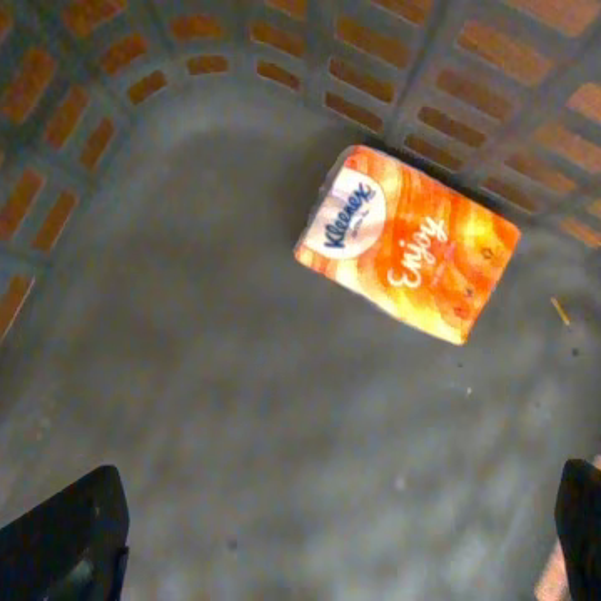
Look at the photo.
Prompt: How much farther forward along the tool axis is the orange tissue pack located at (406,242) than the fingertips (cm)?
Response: Approx. 17cm.

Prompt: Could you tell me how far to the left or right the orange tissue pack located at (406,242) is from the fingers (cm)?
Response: For the orange tissue pack located at (406,242): 3cm to the right.

